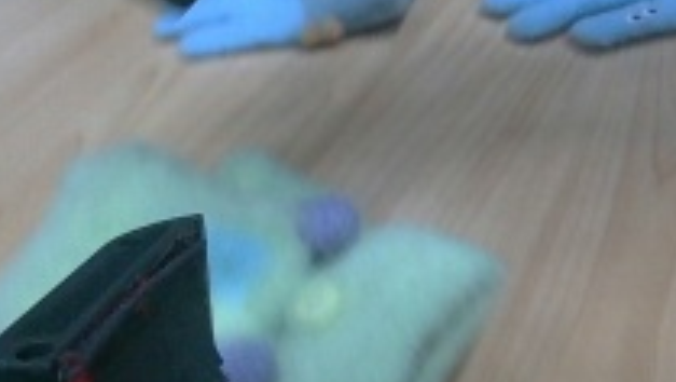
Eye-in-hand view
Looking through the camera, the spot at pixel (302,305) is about 16cm away.
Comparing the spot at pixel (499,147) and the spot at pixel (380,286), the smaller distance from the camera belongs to the spot at pixel (380,286).
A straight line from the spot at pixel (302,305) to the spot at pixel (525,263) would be 7cm long.
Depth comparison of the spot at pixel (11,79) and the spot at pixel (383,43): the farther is the spot at pixel (11,79).
